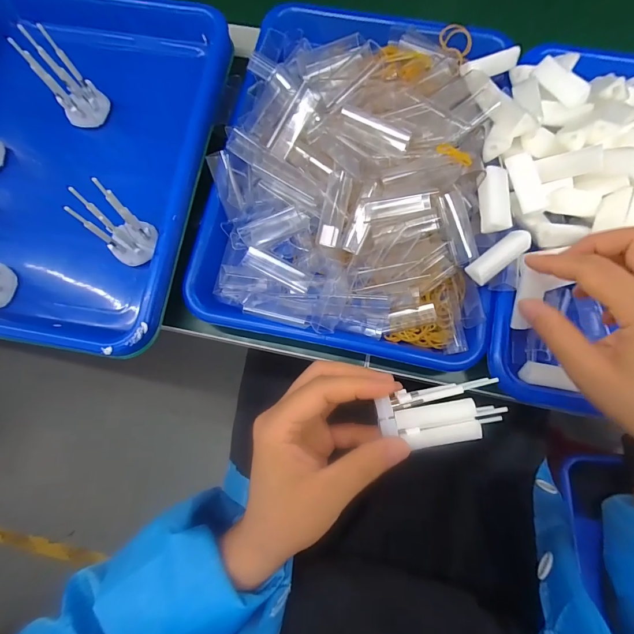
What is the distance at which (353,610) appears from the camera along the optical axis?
208 mm

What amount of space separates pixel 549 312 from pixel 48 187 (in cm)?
47.4

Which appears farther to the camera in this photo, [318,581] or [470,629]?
[318,581]

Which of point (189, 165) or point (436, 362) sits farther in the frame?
point (189, 165)

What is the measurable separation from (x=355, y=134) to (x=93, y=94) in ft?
0.81

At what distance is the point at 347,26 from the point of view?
1.155 ft

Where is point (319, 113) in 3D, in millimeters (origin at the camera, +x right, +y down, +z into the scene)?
(2, -158, 275)

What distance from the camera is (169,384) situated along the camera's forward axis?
1136mm

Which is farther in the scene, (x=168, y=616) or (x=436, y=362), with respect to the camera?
(x=436, y=362)

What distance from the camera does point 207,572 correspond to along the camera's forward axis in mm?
209

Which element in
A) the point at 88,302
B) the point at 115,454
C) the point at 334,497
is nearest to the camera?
the point at 334,497

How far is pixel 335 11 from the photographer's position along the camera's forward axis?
348mm

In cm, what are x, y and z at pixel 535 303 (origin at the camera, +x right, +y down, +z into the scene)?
(14.8, -0.9, 24.0)

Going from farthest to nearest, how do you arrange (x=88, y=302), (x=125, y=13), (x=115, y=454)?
(x=115, y=454) → (x=125, y=13) → (x=88, y=302)

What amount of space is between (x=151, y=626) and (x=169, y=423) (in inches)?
39.80

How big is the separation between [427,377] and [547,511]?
17.5 cm

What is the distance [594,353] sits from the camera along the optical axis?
0.21 meters

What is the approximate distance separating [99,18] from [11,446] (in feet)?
3.91

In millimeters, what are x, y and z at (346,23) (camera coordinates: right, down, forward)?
(29, -291, 351)

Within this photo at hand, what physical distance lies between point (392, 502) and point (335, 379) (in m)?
0.20

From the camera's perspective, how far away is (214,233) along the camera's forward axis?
1.012 feet

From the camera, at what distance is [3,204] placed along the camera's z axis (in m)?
0.33

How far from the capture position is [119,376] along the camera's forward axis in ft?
3.28
